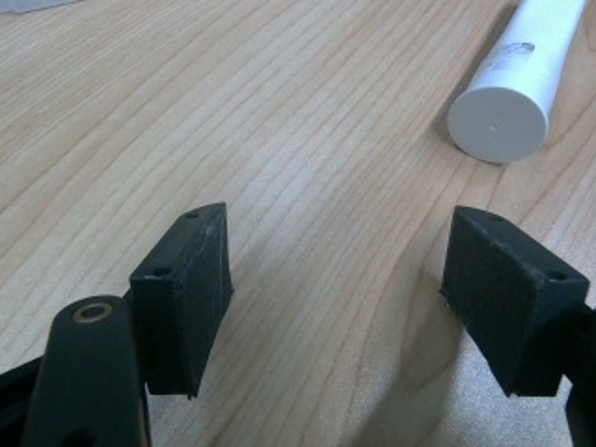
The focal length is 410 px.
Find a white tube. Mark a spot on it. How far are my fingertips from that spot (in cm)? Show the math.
Where the fingertips would meet: at (336, 250), depth ≈ 11.4 cm
White tube: at (498, 118), depth ≈ 11.4 cm
Ahead = object depth - fingertip depth = 11.4 - 11.4 = 0.0 cm
Right of the fingertips ≈ 4.6 cm
Down from the fingertips ≈ -3.7 cm
Distance = √(ahead² + right² + down²) = √(0.0² + 4.6² + (-3.7)²) = 5.9 cm
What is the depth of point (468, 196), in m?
0.12
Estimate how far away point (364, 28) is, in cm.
15.9
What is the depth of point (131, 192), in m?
0.12
